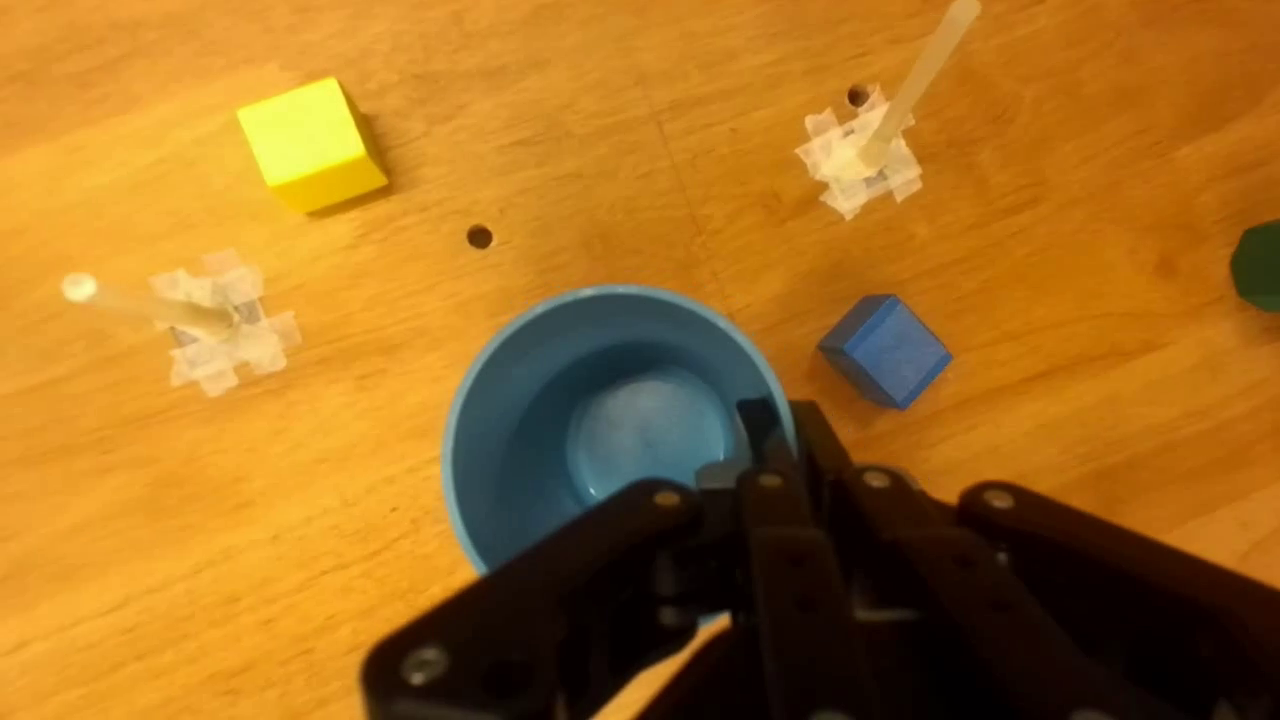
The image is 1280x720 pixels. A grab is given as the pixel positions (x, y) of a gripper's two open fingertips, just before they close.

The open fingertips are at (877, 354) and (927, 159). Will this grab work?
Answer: No

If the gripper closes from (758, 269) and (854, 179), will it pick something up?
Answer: No

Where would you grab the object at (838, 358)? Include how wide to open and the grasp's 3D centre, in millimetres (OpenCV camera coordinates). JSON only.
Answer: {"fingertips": [[847, 447], [900, 254]], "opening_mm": 79, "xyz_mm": [91, -5, 290]}

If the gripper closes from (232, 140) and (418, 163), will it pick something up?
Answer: Yes

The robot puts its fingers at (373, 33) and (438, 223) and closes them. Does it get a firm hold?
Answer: No

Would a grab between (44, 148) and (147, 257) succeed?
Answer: No

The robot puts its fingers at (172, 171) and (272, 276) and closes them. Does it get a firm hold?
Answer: No

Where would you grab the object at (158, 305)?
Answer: [[97, 263], [169, 347]]

